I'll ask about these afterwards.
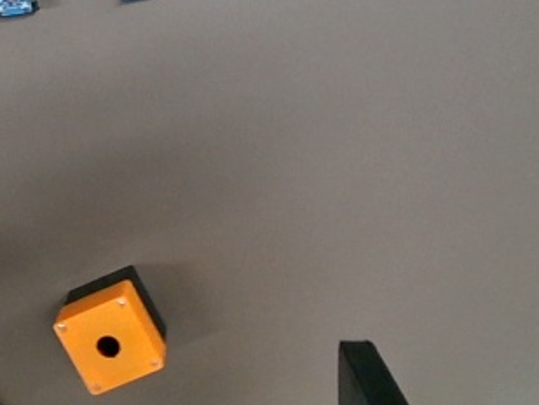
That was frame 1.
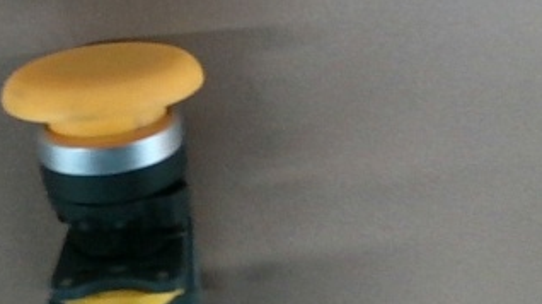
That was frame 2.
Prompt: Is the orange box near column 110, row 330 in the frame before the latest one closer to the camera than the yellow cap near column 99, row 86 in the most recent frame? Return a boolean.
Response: false

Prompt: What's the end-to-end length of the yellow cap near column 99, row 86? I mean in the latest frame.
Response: 1.6 inches

